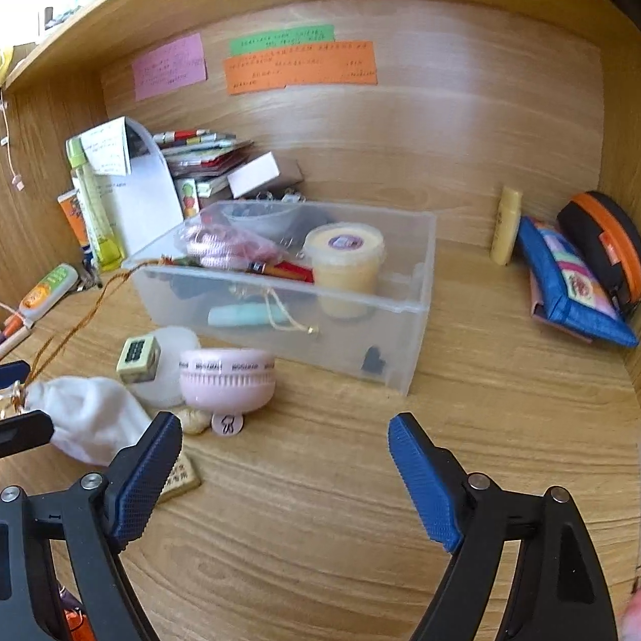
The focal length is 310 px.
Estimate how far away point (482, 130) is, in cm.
26.1
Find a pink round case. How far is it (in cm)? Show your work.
Location: (228, 378)
Opposite edges: (179, 382), (275, 382)
Span in the image = 275 − 179 = 96 px
Real span ≈ 5.8 cm
Depth = focal length × real span / span in the image = 310 × 5.8 / 96 = 18.7 cm
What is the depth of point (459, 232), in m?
0.362
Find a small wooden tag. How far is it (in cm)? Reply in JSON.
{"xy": [182, 477], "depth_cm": 16.7}
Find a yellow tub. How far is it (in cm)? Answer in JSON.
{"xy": [344, 264], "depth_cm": 22.5}
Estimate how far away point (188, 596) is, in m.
0.119
